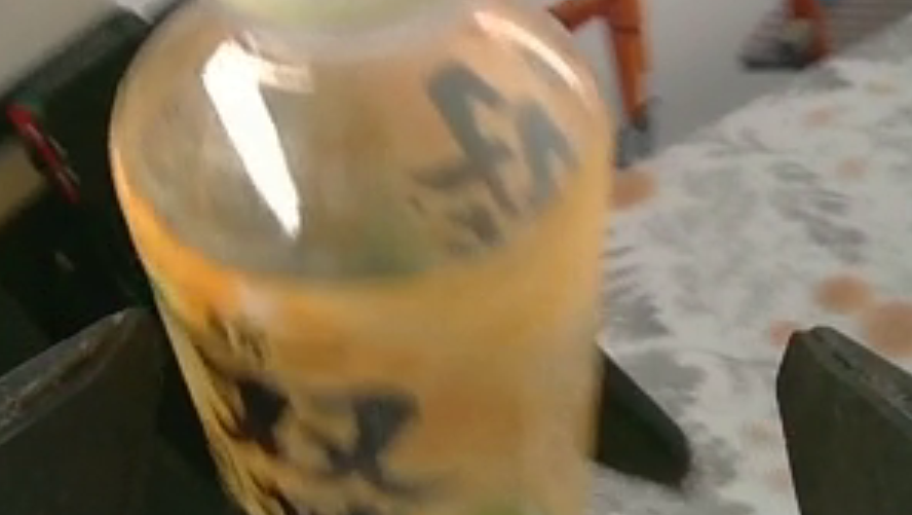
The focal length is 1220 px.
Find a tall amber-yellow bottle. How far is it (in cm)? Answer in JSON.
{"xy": [362, 143], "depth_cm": 13.3}
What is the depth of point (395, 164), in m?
0.133
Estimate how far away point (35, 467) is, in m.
0.108
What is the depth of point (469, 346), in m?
0.144
